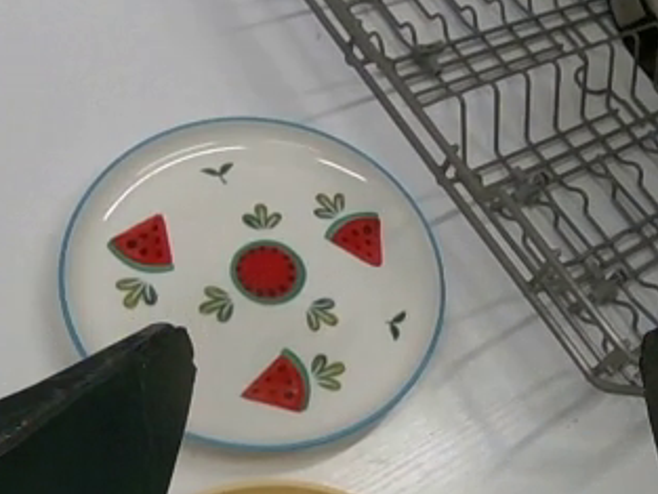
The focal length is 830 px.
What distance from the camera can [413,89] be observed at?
0.572 meters

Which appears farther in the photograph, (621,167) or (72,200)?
(621,167)

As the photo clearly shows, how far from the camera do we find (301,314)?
46.3cm

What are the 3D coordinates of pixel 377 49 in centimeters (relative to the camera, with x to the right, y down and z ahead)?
(3.5, -13.9, 58.1)

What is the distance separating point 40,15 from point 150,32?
65 mm

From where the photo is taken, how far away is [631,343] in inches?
19.36

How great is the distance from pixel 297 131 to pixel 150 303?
0.139 metres

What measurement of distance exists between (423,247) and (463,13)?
0.718 ft

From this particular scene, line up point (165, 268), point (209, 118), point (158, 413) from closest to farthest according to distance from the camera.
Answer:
point (158, 413), point (165, 268), point (209, 118)

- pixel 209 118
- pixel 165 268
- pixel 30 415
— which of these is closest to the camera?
pixel 30 415

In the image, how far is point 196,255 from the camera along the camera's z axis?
0.470 metres

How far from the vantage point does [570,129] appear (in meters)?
0.577

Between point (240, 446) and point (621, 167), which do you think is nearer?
point (240, 446)

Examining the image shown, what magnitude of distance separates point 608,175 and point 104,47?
344 mm

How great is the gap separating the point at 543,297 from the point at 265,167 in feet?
0.619

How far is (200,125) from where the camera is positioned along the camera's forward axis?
49.7cm

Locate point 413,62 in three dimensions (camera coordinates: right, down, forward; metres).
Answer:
(0.060, -0.132, 0.583)

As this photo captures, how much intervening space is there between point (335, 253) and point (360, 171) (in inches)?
2.36

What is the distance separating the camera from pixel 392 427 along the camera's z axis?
444 mm

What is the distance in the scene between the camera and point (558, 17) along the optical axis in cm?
63.9

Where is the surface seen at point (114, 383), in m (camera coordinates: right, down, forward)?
(-0.030, 0.019, 0.122)

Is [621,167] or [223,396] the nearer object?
[223,396]

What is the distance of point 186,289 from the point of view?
18.07 inches
